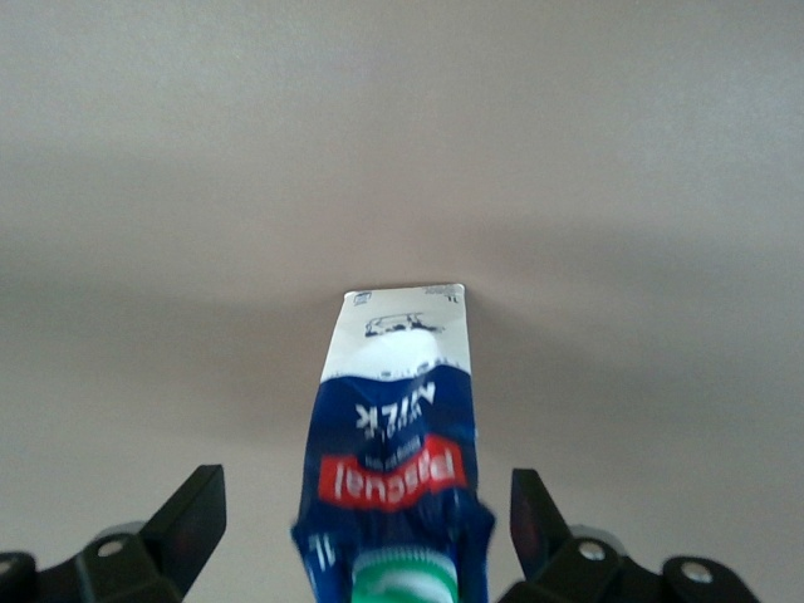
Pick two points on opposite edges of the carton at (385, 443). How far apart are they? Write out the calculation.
Actual size ≈ 5.4 cm
Endpoints: (307, 443), (475, 443)
Size in pixels = 475 − 307 = 168 px
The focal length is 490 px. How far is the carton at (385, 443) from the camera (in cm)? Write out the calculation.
Distance = focal length × actual size / size in pixels = 490 × 5.4 / 168 = 15.8 cm
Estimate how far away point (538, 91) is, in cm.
26.5
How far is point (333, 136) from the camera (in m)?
0.276
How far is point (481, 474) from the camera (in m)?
0.345
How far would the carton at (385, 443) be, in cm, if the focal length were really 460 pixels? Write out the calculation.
Distance = focal length × actual size / size in pixels = 460 × 5.4 / 168 = 14.8 cm
